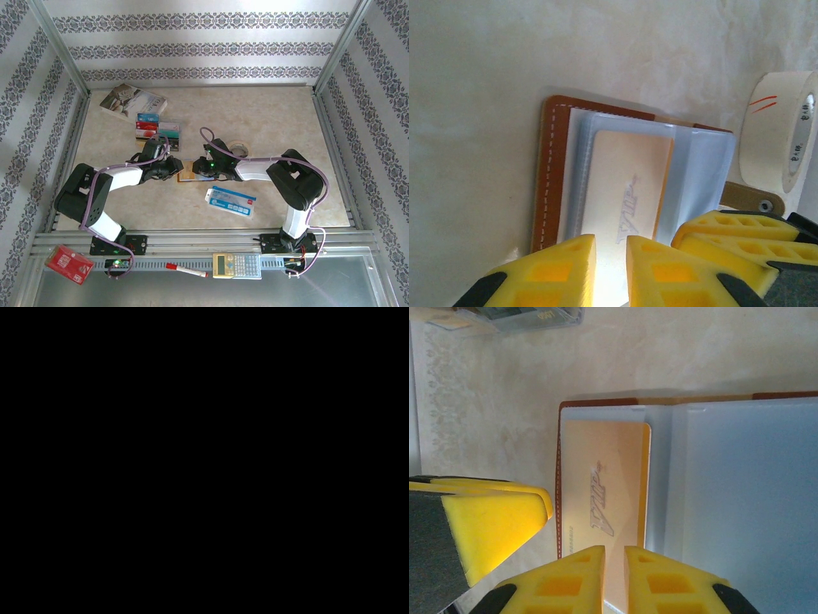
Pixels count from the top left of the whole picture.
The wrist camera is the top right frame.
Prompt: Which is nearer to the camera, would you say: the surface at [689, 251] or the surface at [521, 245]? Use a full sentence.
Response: Between the surface at [689, 251] and the surface at [521, 245], the lens is nearest to the surface at [521, 245].

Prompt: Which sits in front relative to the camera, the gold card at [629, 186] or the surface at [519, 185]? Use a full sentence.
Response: Of the gold card at [629, 186] and the surface at [519, 185], the camera is closer to the surface at [519, 185].

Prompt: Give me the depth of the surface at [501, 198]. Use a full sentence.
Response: The camera sees the surface at [501, 198] at a depth of 0.085 m.

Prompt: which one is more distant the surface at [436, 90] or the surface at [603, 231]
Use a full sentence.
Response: Ranking the surface at [436, 90] and the surface at [603, 231] by depth, the farther comes out as the surface at [603, 231].

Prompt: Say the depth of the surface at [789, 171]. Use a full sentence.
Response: Along the camera's viewing axis, the surface at [789, 171] is 0.249 m out.

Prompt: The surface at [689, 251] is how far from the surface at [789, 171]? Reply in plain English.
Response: Straight-line distance, the surface at [789, 171] to the surface at [689, 251]: 0.199 m.

